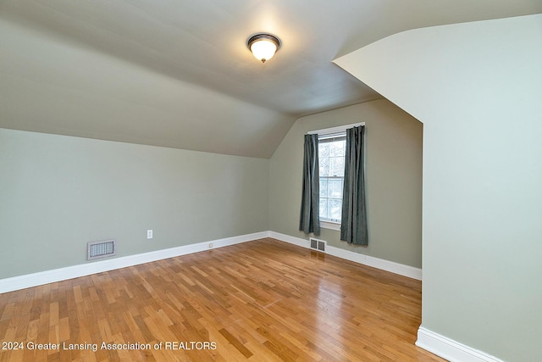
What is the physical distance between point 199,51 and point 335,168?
2.82 meters

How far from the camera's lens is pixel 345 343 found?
176 centimetres

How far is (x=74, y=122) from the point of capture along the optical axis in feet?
9.00

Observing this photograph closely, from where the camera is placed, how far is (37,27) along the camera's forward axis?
1.83 m

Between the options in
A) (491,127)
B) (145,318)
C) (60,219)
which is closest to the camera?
(491,127)

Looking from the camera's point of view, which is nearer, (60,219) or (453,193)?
(453,193)

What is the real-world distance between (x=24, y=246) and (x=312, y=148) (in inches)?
167

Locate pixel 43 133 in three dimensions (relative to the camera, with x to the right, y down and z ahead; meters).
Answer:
(-2.78, -0.58, 2.71)

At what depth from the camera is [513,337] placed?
144 centimetres

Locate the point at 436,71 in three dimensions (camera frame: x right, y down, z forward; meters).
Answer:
(1.29, -0.85, 1.73)

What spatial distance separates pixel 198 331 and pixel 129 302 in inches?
37.2

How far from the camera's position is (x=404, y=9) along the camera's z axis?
1.58 m

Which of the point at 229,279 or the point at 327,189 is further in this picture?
the point at 327,189

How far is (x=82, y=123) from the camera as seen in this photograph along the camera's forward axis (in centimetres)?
279

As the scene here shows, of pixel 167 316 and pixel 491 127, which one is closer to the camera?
pixel 491 127

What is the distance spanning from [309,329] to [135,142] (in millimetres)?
3349

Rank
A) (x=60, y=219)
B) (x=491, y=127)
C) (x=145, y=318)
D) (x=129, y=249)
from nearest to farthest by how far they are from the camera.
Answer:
(x=491, y=127) → (x=145, y=318) → (x=60, y=219) → (x=129, y=249)

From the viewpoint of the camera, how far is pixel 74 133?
9.41ft

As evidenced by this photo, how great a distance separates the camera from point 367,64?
209 cm

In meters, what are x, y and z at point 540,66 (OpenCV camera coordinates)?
(1.69, -0.71, 1.39)

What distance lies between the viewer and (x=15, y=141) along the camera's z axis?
2564mm

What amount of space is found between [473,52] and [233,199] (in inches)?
155

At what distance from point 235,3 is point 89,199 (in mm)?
3026
